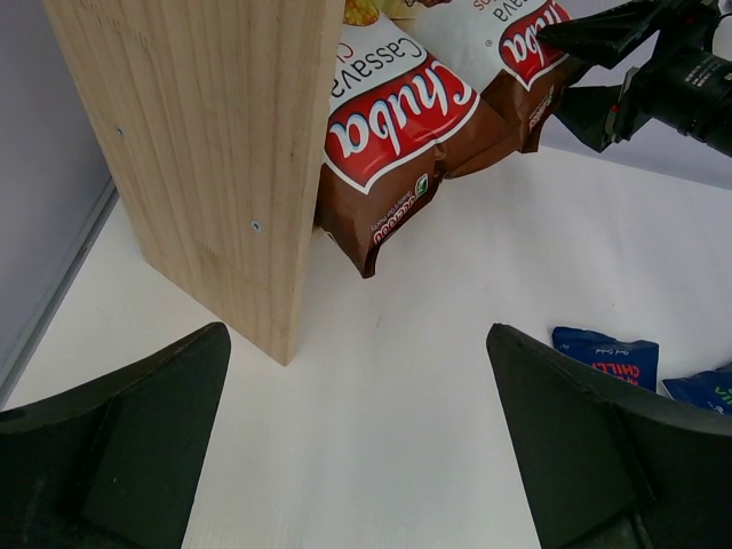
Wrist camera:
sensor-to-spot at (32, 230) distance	46 cm.
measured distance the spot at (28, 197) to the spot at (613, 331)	69 cm.
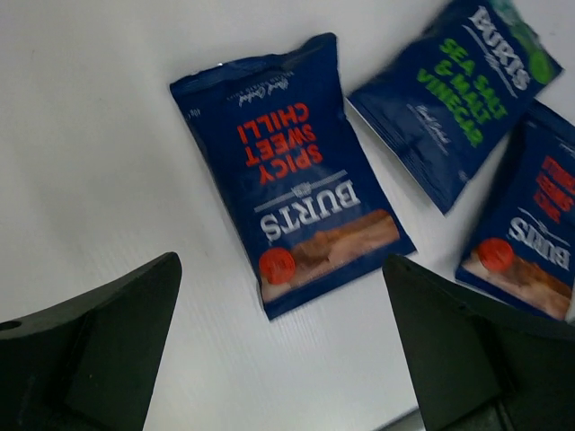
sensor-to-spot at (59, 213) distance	26 cm.
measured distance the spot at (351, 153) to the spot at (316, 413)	23 cm.
